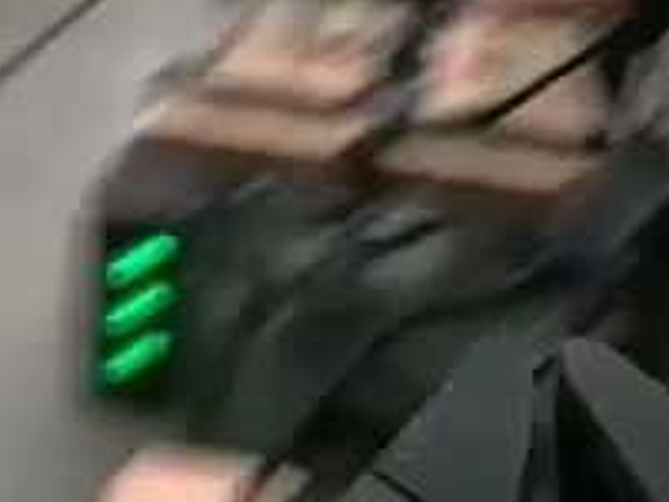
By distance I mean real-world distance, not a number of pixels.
The spot at pixel 627,21 lies at a distance from the spot at pixel 424,54 of about forty-three centimetres.
Between the spot at pixel 211,78 and the spot at pixel 168,420, the one more in the foreground is the spot at pixel 211,78.
Along the camera's viewing axis, the spot at pixel 91,254 is two hundred thirty-one centimetres out.
In camera coordinates, the spot at pixel 424,54 has a depth of two hundred twenty-one centimetres.
Comparing the spot at pixel 627,21 and the spot at pixel 88,344, the smaller distance from the camera belongs to the spot at pixel 627,21.
